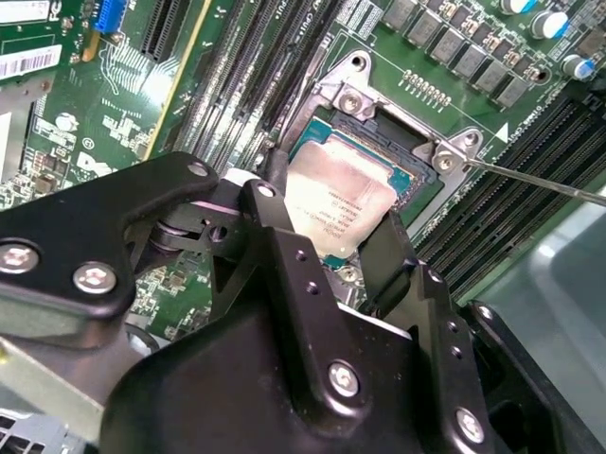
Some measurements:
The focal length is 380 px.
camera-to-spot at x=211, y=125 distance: 15 cm
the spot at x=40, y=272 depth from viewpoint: 6 cm
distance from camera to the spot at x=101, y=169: 17 cm
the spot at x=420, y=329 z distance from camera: 9 cm
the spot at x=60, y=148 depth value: 17 cm
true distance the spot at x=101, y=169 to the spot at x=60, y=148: 2 cm
